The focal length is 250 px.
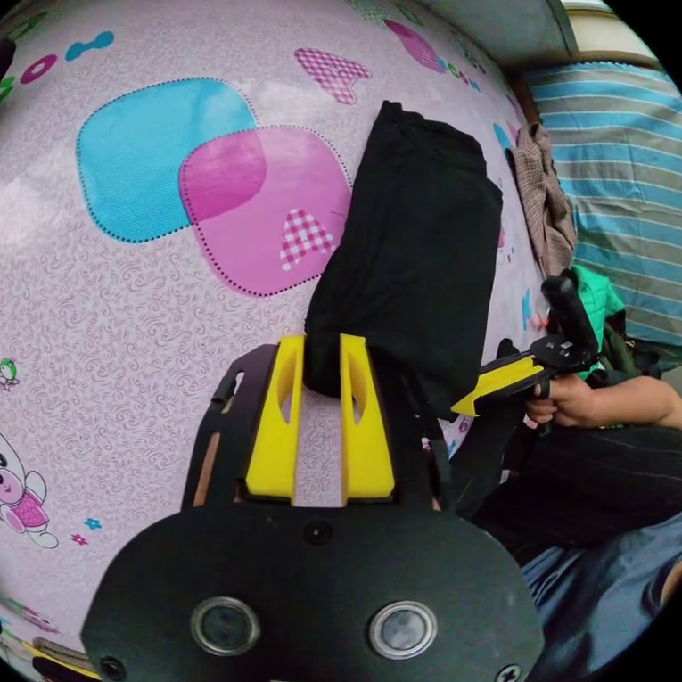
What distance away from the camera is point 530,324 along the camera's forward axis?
19.84 inches

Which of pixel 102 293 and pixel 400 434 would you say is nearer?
pixel 400 434

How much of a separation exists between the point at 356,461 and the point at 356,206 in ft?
0.59

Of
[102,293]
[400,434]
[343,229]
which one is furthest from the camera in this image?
[343,229]

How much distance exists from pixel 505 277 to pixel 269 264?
0.41 meters

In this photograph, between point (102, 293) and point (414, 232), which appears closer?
point (102, 293)

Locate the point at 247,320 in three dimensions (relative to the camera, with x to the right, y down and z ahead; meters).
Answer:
(-0.060, -0.014, 0.154)

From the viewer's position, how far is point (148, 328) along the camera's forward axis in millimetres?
120

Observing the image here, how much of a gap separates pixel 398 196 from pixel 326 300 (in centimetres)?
12.5

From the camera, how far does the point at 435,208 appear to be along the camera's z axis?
230 mm

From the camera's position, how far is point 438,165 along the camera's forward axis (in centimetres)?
23.2

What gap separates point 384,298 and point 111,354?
0.21 metres

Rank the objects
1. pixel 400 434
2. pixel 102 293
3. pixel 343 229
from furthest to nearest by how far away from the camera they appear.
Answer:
pixel 343 229, pixel 102 293, pixel 400 434

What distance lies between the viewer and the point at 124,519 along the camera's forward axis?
0.11m

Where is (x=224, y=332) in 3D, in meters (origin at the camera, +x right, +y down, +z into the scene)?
(-0.073, -0.006, 0.147)

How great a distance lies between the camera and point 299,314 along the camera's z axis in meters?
0.18

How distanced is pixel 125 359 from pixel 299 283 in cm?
12.6

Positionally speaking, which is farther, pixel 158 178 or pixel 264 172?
pixel 264 172

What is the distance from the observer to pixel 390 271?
0.705 ft

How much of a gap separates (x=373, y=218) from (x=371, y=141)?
0.08m

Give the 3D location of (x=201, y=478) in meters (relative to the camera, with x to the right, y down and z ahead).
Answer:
(-0.039, 0.040, 0.058)

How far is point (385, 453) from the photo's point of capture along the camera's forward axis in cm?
7.2

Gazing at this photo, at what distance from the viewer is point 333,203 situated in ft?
0.58
